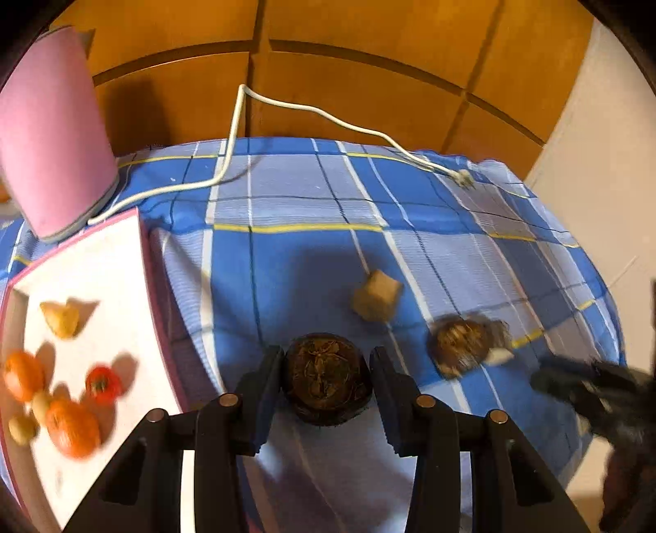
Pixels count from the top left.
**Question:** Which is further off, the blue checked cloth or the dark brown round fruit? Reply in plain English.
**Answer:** The more distant is the blue checked cloth.

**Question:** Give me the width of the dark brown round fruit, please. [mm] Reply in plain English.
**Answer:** 38 millimeters or so.

